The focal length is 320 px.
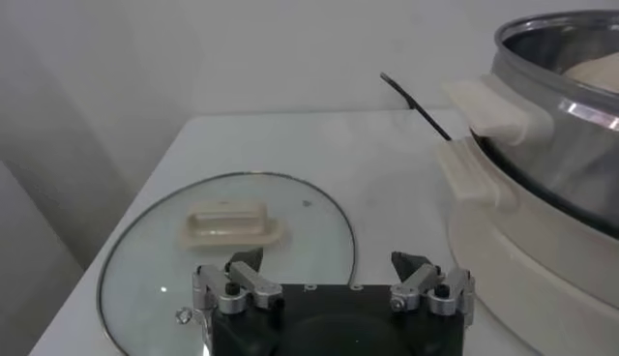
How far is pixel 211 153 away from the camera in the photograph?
52.0 centimetres

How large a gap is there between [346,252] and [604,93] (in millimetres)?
250

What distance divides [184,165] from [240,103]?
185mm

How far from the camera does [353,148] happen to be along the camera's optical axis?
52.0cm

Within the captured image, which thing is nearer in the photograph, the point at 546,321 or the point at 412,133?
the point at 546,321

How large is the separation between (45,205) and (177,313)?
68.6 centimetres

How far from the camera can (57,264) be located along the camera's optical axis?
2.083 ft

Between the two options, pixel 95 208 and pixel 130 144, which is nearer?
pixel 130 144

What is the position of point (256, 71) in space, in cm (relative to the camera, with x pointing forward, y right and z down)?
(58.2, -10.0, -19.8)

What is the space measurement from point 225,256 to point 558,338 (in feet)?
0.98

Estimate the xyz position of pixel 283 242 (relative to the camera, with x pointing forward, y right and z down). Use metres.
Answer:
(0.362, -0.031, 0.071)

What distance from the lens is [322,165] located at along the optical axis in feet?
1.58

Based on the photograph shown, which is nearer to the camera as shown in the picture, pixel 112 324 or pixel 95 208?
pixel 112 324

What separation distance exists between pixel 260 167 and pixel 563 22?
0.39 m

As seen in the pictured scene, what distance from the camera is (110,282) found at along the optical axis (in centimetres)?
32.4

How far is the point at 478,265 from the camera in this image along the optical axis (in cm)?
29.1

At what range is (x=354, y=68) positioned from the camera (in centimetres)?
58.5

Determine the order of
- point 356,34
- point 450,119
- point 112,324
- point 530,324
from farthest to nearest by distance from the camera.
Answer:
point 450,119 > point 356,34 > point 112,324 > point 530,324

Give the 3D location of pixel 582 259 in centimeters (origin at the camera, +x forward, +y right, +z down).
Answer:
(20.0, 17.2, 5.1)

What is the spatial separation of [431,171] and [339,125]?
192 millimetres

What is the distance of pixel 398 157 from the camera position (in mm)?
497

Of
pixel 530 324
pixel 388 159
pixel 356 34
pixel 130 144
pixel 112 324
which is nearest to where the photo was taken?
pixel 530 324

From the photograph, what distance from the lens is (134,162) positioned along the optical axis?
0.69 meters
